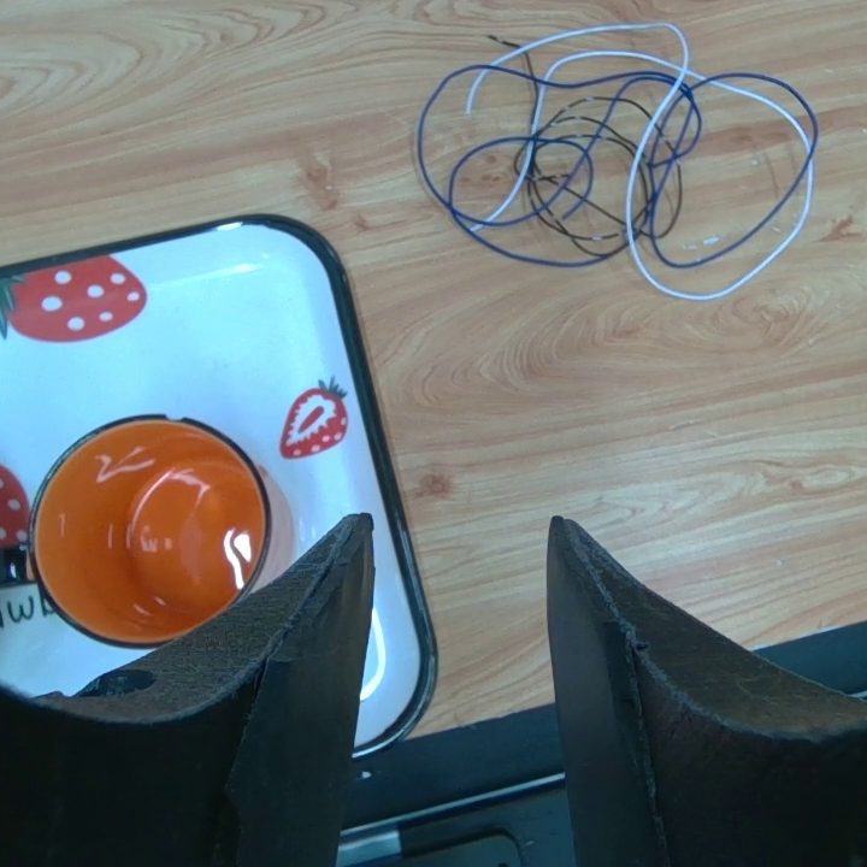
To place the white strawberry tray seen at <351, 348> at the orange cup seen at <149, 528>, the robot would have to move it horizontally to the left in the image.
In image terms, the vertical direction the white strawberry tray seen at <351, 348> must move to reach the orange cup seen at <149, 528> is down.
